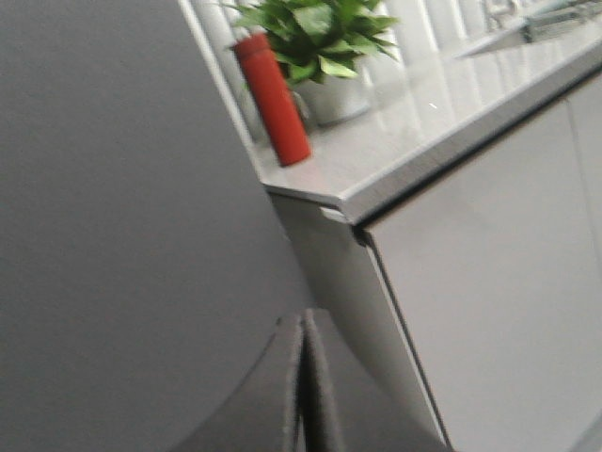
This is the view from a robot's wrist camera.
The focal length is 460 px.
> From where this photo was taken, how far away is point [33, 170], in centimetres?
About 39.9 cm
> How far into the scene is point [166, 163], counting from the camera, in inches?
About 17.9 in
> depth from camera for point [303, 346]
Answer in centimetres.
About 9.6 cm
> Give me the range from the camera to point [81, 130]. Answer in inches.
About 16.3 in
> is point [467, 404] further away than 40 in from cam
No
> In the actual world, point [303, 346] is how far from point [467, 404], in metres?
About 0.816 m
